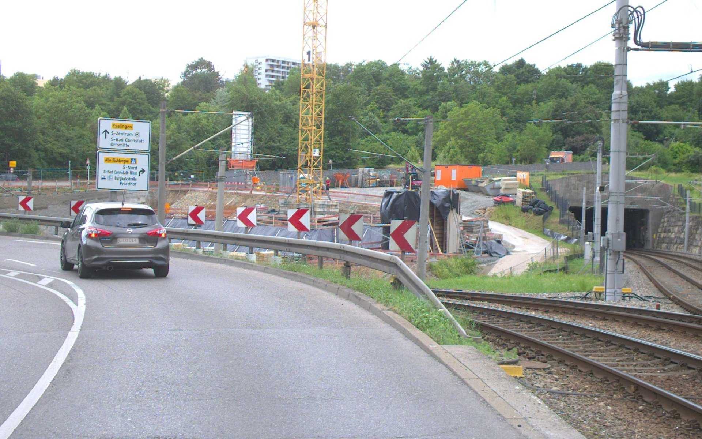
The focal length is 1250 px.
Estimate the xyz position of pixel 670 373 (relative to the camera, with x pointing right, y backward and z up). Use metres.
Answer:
(3.98, -15.48, -1.95)

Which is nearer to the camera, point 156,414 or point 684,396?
point 156,414

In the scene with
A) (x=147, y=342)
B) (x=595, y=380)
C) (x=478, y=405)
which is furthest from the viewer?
(x=147, y=342)

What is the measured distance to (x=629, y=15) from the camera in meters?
32.9

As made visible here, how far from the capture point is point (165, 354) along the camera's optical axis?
13.7 meters

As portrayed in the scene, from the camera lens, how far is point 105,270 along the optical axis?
24.1 m

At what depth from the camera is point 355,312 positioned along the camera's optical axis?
1911 centimetres

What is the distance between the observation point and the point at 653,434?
1031 cm

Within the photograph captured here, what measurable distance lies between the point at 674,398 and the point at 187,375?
4847 mm

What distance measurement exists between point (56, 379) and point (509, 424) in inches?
178

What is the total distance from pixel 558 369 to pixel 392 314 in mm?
3204

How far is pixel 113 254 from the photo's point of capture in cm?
2415

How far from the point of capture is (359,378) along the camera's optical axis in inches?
474

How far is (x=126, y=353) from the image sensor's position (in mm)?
13806

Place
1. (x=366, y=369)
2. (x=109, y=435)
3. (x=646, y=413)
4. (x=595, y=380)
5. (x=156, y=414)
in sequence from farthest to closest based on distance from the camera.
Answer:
1. (x=595, y=380)
2. (x=366, y=369)
3. (x=646, y=413)
4. (x=156, y=414)
5. (x=109, y=435)

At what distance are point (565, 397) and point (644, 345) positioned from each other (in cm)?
768

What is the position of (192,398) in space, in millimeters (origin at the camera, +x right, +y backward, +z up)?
(-1311, -10541, -1537)

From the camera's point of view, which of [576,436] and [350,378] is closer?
[576,436]

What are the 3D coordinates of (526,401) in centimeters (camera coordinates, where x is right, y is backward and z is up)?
(150, -1057, -156)

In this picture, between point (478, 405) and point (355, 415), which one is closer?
point (355, 415)

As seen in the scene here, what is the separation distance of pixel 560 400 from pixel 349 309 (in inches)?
306

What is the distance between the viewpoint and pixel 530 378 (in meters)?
13.0

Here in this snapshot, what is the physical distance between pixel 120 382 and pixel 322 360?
102 inches
